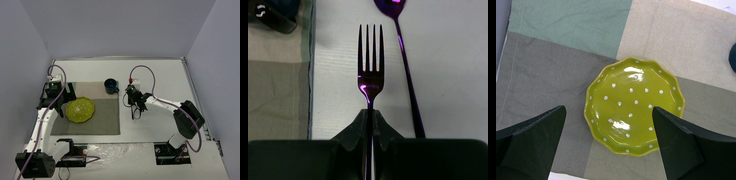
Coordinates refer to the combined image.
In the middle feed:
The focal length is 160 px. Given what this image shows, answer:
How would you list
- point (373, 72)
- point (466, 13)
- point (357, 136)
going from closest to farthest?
point (357, 136)
point (373, 72)
point (466, 13)

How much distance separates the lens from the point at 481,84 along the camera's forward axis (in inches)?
7.39

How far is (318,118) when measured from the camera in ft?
0.689

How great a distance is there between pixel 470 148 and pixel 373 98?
0.104m

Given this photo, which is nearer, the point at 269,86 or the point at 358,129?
the point at 358,129

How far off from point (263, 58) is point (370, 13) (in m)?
0.144

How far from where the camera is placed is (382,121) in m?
0.109

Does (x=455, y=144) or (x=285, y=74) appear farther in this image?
(x=285, y=74)

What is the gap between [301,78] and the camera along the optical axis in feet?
0.666

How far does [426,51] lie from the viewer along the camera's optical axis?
190 millimetres

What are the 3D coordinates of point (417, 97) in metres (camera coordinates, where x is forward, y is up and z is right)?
(0.196, -0.009, 0.060)

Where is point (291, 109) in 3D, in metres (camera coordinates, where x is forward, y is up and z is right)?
(0.208, -0.025, -0.097)

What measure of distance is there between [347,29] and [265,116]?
0.153 meters

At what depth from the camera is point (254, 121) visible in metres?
0.214

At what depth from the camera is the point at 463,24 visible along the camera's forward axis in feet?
0.603

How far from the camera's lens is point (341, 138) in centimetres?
8.2

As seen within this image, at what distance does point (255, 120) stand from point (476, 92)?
27.8 centimetres

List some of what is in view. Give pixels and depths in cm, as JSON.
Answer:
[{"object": "fork", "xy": [371, 82], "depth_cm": 13.8}, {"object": "spoon", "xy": [404, 53], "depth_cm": 19.2}]
